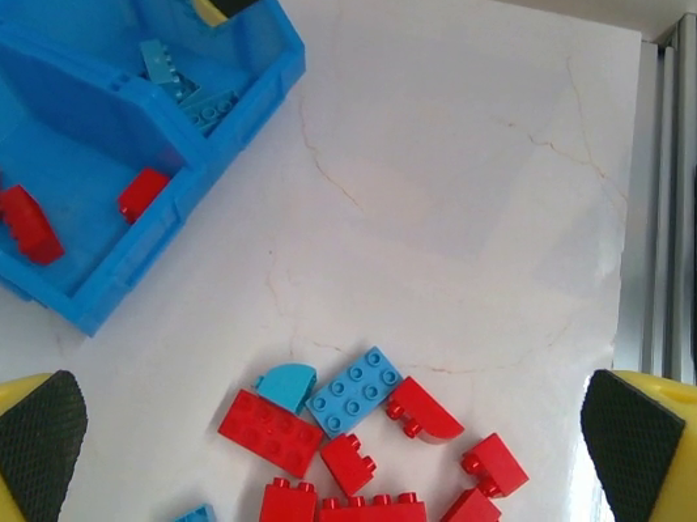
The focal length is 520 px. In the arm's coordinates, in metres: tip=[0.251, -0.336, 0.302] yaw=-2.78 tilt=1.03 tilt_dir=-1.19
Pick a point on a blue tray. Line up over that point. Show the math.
Blue tray: at (29, 80)
Going straight down, the gripper lands at: (342, 500)
Offset right in the image ≈ -0.259 m
Offset up in the image ≈ 0.305 m
Image right, in the arm's axes = (cos(yaw), sin(yaw)) = (cos(-2.78), sin(-2.78)) = (-0.935, -0.354)
Image up, in the arm's axes = (-sin(yaw), cos(yaw)) = (0.354, -0.935)
Move = offset right * image right + offset up * image up = -0.259 * (-0.935, -0.354) + 0.305 * (0.354, -0.935) = (0.350, -0.193) m
Target = tip + move = (0.251, -0.336) + (0.350, -0.193) = (0.601, -0.529) m
Distance to move = sqrt(0.350^2 + (-0.193)^2) = 0.400 m
Lined up already (within 0.02 m)? 0.400 >= 0.02, so no
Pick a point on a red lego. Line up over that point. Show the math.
Red lego: at (256, 424)
Going straight down, the gripper lands at: (342, 500)
Offset right in the image ≈ -0.056 m
Offset up in the image ≈ 0.045 m
Image right, in the arm's axes = (cos(yaw), sin(yaw)) = (cos(-2.78), sin(-2.78)) = (-0.935, -0.354)
Image up, in the arm's axes = (-sin(yaw), cos(yaw)) = (0.354, -0.935)
Move = offset right * image right + offset up * image up = -0.056 * (-0.935, -0.354) + 0.045 * (0.354, -0.935) = (0.068, -0.022) m
Target = tip + move = (0.251, -0.336) + (0.068, -0.022) = (0.319, -0.358) m
Distance to move = sqrt(0.068^2 + (-0.022)^2) = 0.071 m
Lined up already (within 0.02 m)? 0.071 >= 0.02, so no
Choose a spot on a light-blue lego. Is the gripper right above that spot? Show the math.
Light-blue lego: at (340, 404)
Going straight down, the gripper lands at: (342, 500)
Offset right in the image ≈ 0.000 m
Offset up in the image ≈ 0.057 m
Image right, in the arm's axes = (cos(yaw), sin(yaw)) = (cos(-2.78), sin(-2.78)) = (-0.935, -0.354)
Image up, in the arm's axes = (-sin(yaw), cos(yaw)) = (0.354, -0.935)
Move = offset right * image right + offset up * image up = 0.000 * (-0.935, -0.354) + 0.057 * (0.354, -0.935) = (0.020, -0.053) m
Target = tip + move = (0.251, -0.336) + (0.020, -0.053) = (0.271, -0.389) m
Distance to move = sqrt(0.020^2 + (-0.053)^2) = 0.057 m
Lined up (within 0.02 m)? 0.057 >= 0.02, so no
